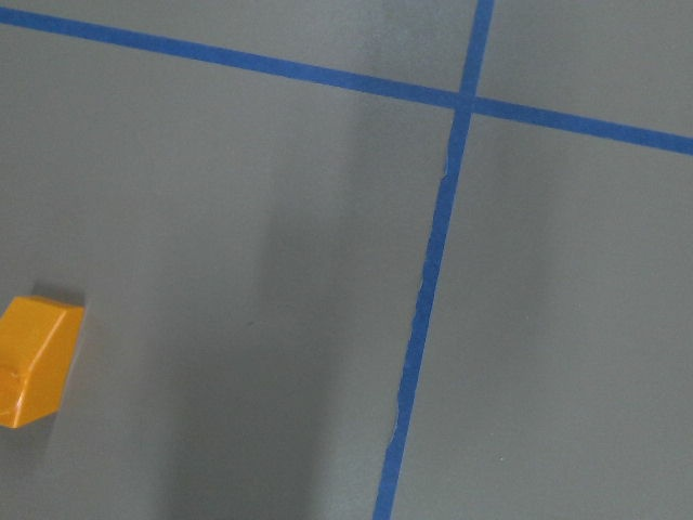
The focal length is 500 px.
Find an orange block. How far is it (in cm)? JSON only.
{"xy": [39, 327], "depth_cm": 27.2}
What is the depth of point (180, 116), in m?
0.300
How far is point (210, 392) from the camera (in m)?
0.294
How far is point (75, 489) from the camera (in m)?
0.293
